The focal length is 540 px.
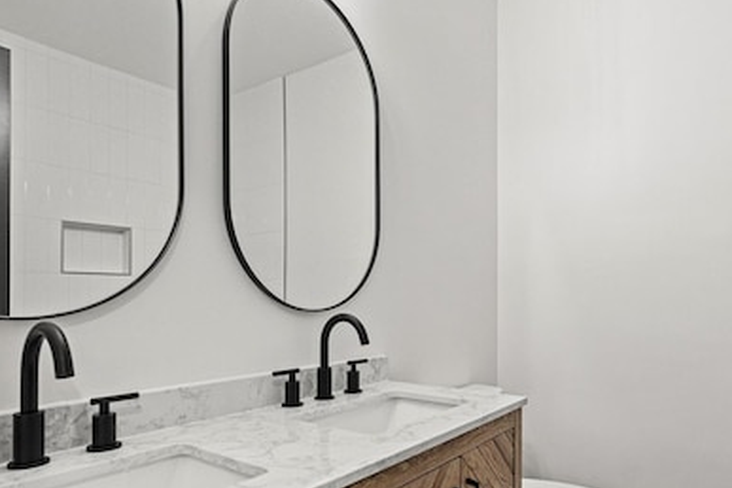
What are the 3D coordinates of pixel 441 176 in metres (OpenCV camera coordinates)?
(0.31, -0.26, 2.14)

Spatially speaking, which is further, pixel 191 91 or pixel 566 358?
pixel 566 358

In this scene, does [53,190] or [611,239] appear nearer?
[53,190]

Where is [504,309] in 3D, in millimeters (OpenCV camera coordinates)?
(641, 303, 2389)

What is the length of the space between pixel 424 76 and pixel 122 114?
46.7 inches

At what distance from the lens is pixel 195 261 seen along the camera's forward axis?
133 cm

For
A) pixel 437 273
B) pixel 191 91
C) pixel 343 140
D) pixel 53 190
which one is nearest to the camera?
pixel 53 190

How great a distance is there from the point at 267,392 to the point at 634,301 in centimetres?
145

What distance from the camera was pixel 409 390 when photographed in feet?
5.11

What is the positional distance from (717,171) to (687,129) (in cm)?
20

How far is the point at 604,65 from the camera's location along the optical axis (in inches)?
85.4

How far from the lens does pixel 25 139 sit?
111 centimetres

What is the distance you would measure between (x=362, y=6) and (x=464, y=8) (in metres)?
0.68

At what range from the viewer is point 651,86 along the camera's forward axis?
2029 mm

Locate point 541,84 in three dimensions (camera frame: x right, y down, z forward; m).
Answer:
(0.78, -0.69, 2.36)

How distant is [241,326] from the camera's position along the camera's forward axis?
54.9 inches

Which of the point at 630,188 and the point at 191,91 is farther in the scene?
the point at 630,188

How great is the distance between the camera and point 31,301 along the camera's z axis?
3.49 feet

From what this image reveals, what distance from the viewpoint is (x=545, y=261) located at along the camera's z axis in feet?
7.45

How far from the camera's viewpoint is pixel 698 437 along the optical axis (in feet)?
5.82

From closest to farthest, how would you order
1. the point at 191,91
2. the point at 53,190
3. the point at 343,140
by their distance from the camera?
the point at 53,190 → the point at 191,91 → the point at 343,140

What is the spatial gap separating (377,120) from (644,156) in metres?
1.06

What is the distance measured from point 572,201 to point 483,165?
422 mm
